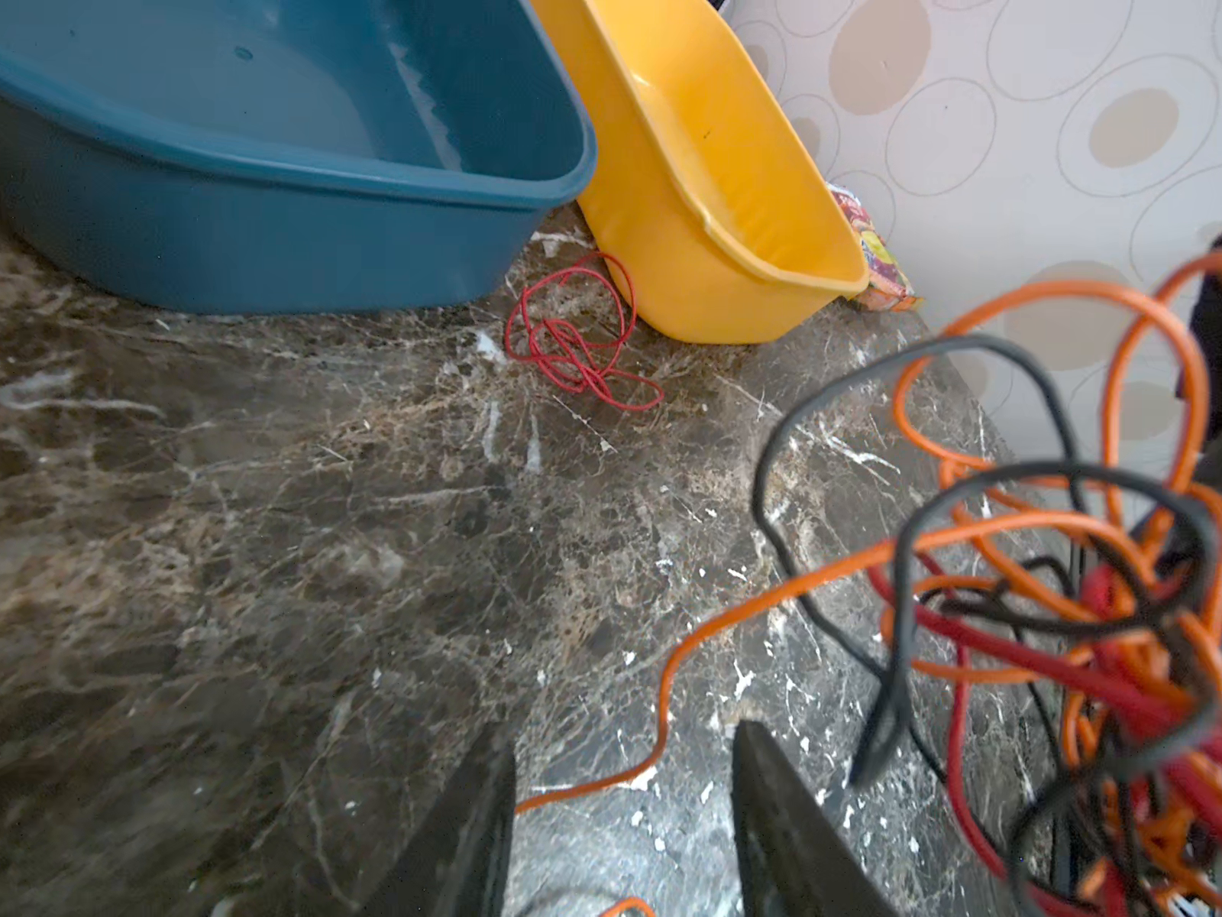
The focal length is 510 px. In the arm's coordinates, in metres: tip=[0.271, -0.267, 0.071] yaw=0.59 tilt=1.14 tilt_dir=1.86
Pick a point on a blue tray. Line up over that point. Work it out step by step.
Blue tray: at (230, 154)
Going straight down, the gripper lands at: (489, 780)
Offset right in the picture ≈ -0.091 m
Offset up in the picture ≈ 0.090 m
Picture right, in the arm's axes = (cos(yaw), sin(yaw)) = (cos(0.59), sin(0.59)) = (0.831, 0.556)
Picture up, in the arm's axes = (-sin(yaw), cos(yaw)) = (-0.556, 0.831)
Move = offset right × picture right + offset up × picture up = -0.091 × (0.831, 0.556) + 0.090 × (-0.556, 0.831) = (-0.126, 0.024) m
Target = tip + move = (0.271, -0.267) + (-0.126, 0.024) = (0.145, -0.243) m
Distance to move = √((-0.126)² + 0.024²) = 0.128 m
Lined up before moving (within 0.02 m)? 0.128 ≥ 0.02, so no
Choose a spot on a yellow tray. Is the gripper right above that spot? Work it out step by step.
Yellow tray: at (693, 147)
Going straight down, the gripper lands at: (489, 780)
Offset right in the picture ≈ 0.096 m
Offset up in the picture ≈ 0.373 m
Picture right, in the arm's axes = (cos(yaw), sin(yaw)) = (cos(0.59), sin(0.59)) = (0.831, 0.556)
Picture up, in the arm's axes = (-sin(yaw), cos(yaw)) = (-0.556, 0.831)
Move = offset right × picture right + offset up × picture up = 0.096 × (0.831, 0.556) + 0.373 × (-0.556, 0.831) = (-0.128, 0.363) m
Target = tip + move = (0.271, -0.267) + (-0.128, 0.363) = (0.143, 0.096) m
Distance to move = √((-0.128)² + 0.363²) = 0.385 m
Lined up (within 0.02 m)? 0.385 ≥ 0.02, so no
